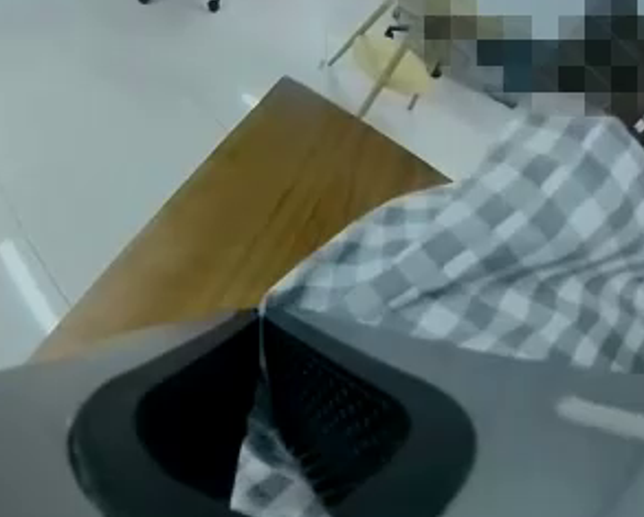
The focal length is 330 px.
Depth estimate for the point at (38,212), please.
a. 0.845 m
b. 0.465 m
a

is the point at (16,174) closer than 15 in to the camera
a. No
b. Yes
a

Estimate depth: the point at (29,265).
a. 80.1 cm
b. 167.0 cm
a

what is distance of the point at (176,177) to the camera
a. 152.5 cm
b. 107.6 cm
b

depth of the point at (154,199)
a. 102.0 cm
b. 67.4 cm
a

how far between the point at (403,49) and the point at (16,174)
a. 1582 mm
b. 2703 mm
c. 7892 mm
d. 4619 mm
a

